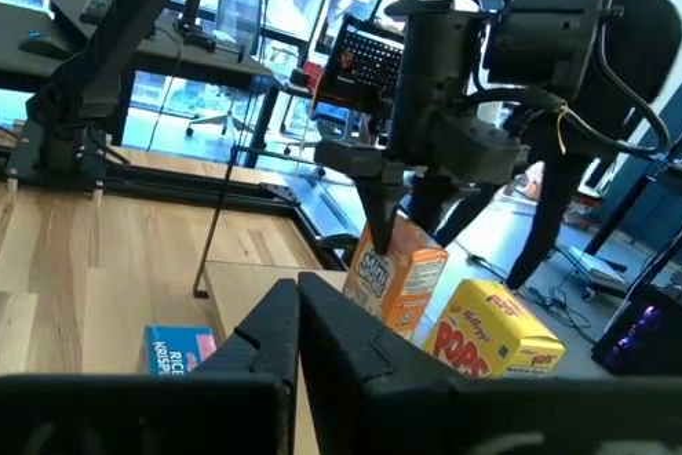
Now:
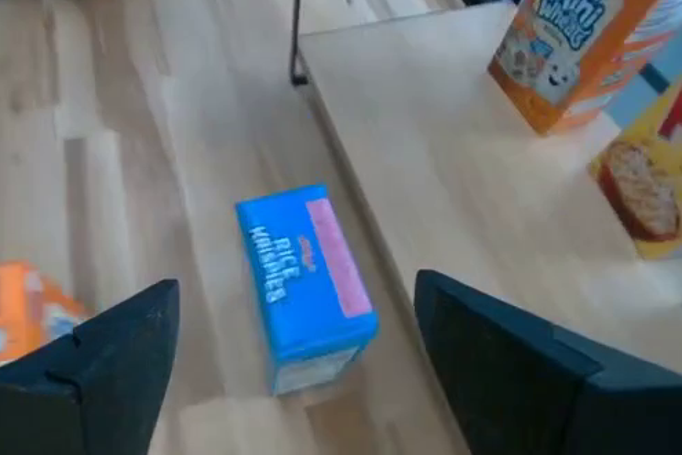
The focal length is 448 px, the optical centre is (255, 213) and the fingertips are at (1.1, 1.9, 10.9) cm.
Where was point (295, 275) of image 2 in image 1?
[180, 375]
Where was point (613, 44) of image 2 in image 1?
[395, 295]
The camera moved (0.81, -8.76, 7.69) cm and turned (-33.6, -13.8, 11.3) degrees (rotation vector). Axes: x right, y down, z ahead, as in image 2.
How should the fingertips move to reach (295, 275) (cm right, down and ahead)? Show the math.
Same point in image 1: (180, 375)
Lens distortion: small
With the camera's turn undone = (180, 375) rotated by (33.6, 13.8, -11.3) degrees = (298, 104)
Disparity in y = 104 − 275 = -171 px
Pixels from centre = 104 − 213 = -109 px
Depth = (focal length × move down − pixels from centre × move ahead) / disparity = (448 × (-8.76) − (-109) × 7.69) / (-171) = (-3924.48 − (-838.21)) / (-171) = -3086.27 / (-171) = 18.0 cm
Right of the camera = (x − centre x) × depth / focal length = (295 − 255) × 18.0 / 448 = 1.6 cm
Down from the camera = (y − centre y) × depth / focal length = (275 − 213) × 18.0 / 448 = 2.5 cm
Offset = (right, down, depth) − fingertips = (1.6, 2.5, 18.0) − (1.1, 1.9, 10.9) = (0.5, 0.6, 7.1) cm
Would closing now pinch that exact spot? no
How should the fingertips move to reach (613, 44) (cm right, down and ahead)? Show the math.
Same point in image 1: (395, 295)
Lens distortion: small
With the camera's turn undone = (395, 295) rotated by (33.6, 13.8, -11.3) degrees = (536, -37)
Disparity in y = -37 − 44 = -81 px
Pixels from centre = -37 − 213 = -250 px
Depth = (focal length × move down − pixels from centre × move ahead) / disparity = (448 × (-8.76) − (-250) × 7.69) / (-81) = (-3924.48 − (-1922.5)) / (-81) = -2001.98 / (-81) = 24.7 cm
Right of the camera ≈ 20.0 cm
Down from the camera ≈ -9.4 cm
Offset = (right, down, depth) − fingertips = (20.0, -9.4, 24.7) − (1.1, 1.9, 10.9) = (18.9, -11.3, 13.8) cm
Would closing now pinch that exact spot? no
